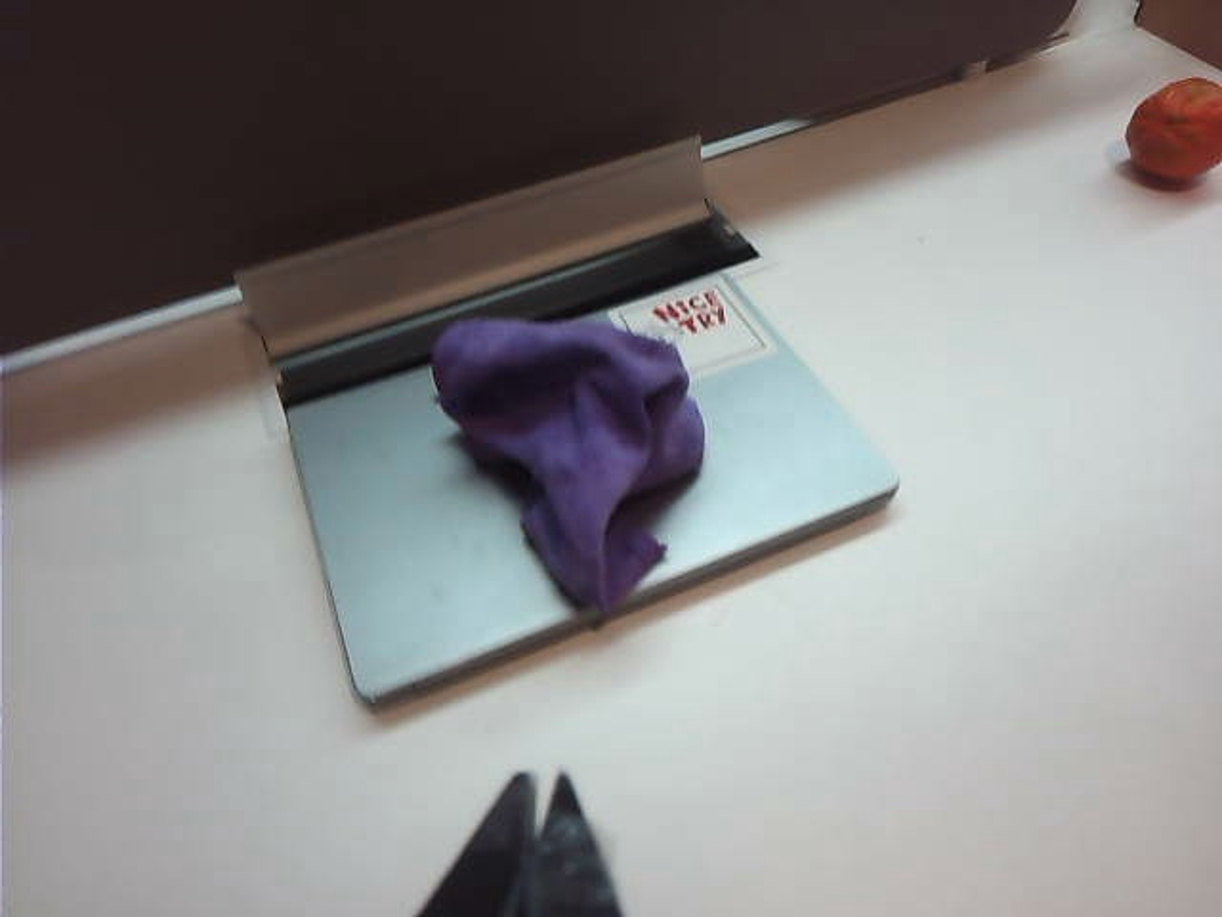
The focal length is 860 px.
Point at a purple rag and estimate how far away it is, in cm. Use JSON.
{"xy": [583, 402], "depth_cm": 45.3}
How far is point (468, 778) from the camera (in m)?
0.425
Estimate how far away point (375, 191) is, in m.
0.633
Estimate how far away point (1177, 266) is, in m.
0.647
